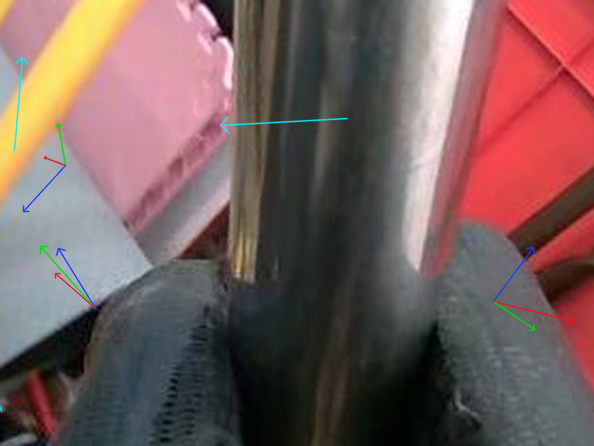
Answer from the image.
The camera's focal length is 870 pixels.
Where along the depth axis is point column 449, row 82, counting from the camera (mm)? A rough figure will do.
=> 65 millimeters
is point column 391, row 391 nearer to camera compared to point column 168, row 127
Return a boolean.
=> true
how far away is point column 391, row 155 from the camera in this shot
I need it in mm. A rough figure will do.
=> 64 millimeters
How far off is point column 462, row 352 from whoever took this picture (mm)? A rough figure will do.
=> 74 millimeters
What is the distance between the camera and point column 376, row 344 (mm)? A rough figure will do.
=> 70 millimeters
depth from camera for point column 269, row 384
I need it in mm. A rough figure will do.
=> 74 millimeters
